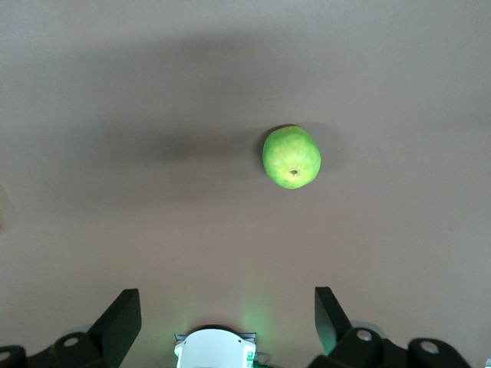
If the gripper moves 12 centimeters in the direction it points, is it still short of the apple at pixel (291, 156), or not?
yes

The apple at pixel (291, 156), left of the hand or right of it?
Going by the photo, right.

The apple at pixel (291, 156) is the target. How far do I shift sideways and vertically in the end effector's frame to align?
Move 6.9 centimeters right and 7.1 centimeters up.

